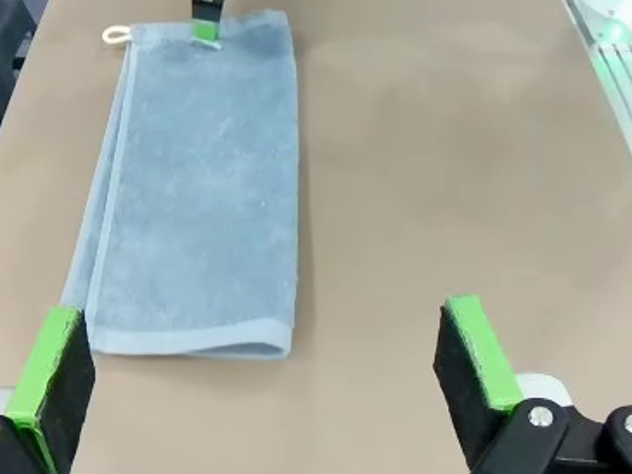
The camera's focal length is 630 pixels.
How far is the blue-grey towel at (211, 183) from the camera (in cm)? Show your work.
Real size ≈ 17.2 cm
Edge pixels: (92, 182), (296, 185)
Apparent size = √((296 − 92)² + (185 − 182)²) = 204 px
Depth = focal length × real size / apparent size = 630 × 17.2 / 204 = 53.1 cm
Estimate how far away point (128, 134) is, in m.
0.554
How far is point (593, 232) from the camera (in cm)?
47.8
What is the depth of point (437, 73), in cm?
59.6
